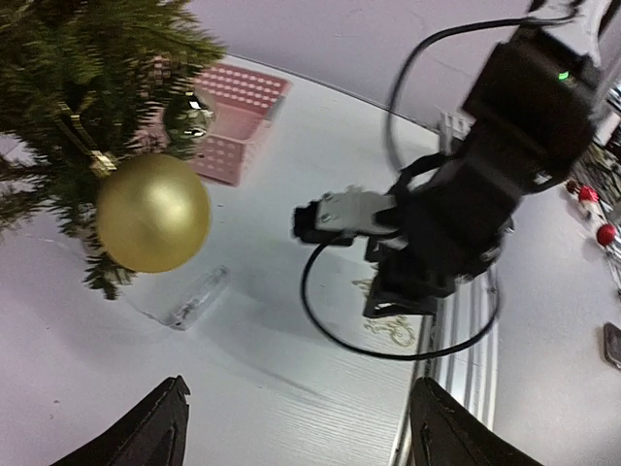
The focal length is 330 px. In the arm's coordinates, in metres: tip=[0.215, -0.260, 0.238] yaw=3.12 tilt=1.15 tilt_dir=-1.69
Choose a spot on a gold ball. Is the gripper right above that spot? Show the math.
Gold ball: pixel (153, 212)
Where the gripper would land: (250, 437)
Gap right in the picture ≈ -0.062 m
Gap up in the picture ≈ 0.069 m
Picture right, in the arm's axes = (cos(yaw), sin(yaw)) = (cos(3.12), sin(3.12)) = (-1.000, 0.022)
Picture up, in the arm's axes = (-sin(yaw), cos(yaw)) = (-0.022, -1.000)
Move = gap right × picture right + gap up × picture up = -0.062 × (-1.000, 0.022) + 0.069 × (-0.022, -1.000) = (0.060, -0.070) m
Goal = tip + move = (0.215, -0.260) + (0.060, -0.070) = (0.275, -0.330) m
Length of the move = √(0.060² + (-0.070)²) = 0.092 m
Lined up (within 0.02 m)? 0.092 ≥ 0.02, so no
